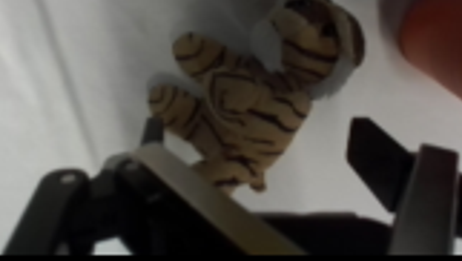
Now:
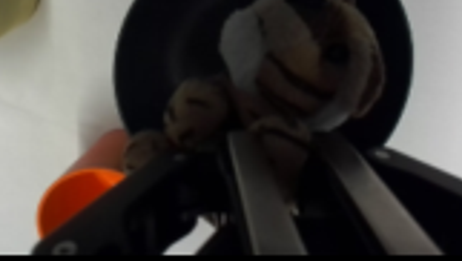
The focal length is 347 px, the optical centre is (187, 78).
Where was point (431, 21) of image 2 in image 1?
out of view
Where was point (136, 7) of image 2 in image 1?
out of view
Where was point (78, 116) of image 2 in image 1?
out of view
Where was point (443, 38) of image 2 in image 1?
out of view
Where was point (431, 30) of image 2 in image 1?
out of view
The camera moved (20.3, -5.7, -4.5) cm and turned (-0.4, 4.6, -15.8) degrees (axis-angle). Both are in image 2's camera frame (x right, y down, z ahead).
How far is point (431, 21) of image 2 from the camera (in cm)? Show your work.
Same point in image 1: out of view, so can't triangulate
Depth by eye ≈ 25.4 cm
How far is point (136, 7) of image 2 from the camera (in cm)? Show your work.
Same point in image 1: out of view, so can't triangulate
Depth by eye ≈ 19.3 cm
